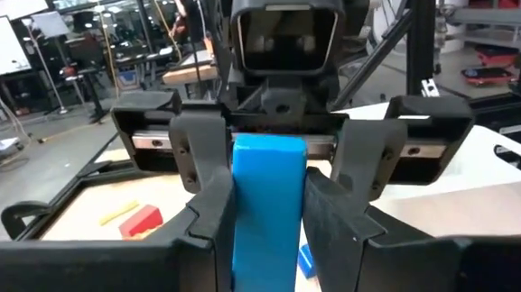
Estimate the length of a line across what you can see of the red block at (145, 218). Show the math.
Physical size ≈ 6.3 cm
Endpoints: (121, 231), (159, 211)
Size in pixels = √((159 - 121)² + (231 - 211)²) = 43 px
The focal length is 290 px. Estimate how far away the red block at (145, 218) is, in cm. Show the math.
Distance = focal length · physical size / size in pixels = 290 · 6.3 / 43 = 42.5 cm
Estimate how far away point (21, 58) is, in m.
3.89
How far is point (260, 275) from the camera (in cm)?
10.6
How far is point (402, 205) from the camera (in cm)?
31.3
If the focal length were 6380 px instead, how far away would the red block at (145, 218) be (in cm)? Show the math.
Distance = focal length · physical size / size in pixels = 6380 · 6.3 / 43 = 934.7 cm
